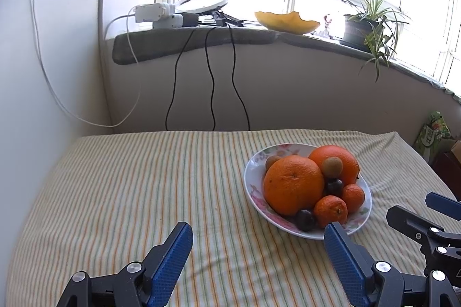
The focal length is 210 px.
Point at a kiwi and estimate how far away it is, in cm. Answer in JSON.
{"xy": [332, 167], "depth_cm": 24.0}
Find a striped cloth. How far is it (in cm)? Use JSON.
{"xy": [259, 306], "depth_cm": 17.0}
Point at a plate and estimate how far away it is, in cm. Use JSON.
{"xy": [254, 173], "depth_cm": 28.4}
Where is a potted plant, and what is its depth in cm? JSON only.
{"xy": [372, 31], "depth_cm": 43.1}
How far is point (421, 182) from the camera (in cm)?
35.4
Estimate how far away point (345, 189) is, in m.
0.245
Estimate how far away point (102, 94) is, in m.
0.438
